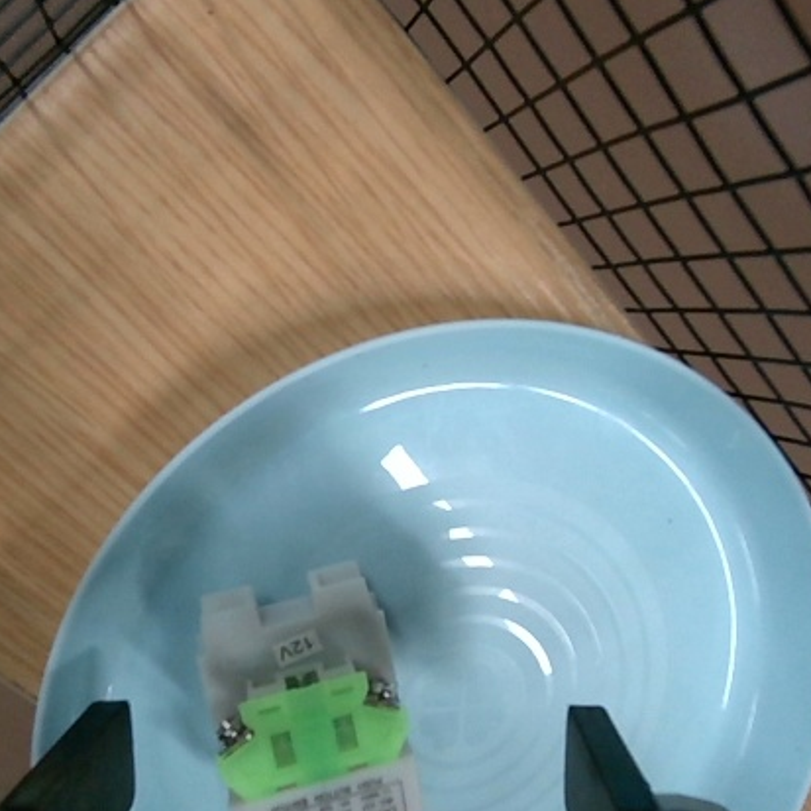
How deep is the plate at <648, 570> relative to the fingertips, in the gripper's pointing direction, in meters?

0.024 m.

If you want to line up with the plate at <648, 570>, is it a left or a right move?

Right.

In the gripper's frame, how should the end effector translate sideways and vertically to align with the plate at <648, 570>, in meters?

0.072 m right; 0.034 m up.

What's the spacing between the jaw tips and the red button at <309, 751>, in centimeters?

2.1 cm.

